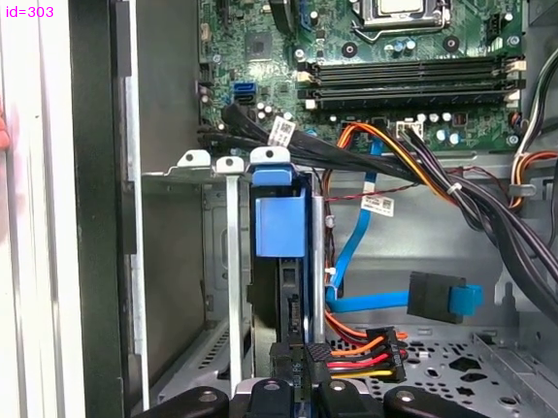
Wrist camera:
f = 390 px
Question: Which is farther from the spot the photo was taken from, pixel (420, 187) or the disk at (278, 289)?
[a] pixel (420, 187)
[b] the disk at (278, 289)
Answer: [a]

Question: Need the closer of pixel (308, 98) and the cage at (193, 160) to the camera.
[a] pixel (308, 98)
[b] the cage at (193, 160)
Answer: [b]

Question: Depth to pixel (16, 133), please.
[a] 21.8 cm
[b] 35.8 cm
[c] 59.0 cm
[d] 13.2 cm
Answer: [b]

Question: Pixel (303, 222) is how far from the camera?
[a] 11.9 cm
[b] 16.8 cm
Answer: [b]

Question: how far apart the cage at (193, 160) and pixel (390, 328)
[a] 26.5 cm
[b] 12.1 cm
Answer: [b]

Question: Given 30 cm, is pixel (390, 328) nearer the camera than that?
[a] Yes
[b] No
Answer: [a]

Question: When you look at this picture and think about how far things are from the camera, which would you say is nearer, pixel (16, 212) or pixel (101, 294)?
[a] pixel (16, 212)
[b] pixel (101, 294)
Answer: [b]

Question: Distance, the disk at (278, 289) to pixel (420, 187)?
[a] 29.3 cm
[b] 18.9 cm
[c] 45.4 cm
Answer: [b]

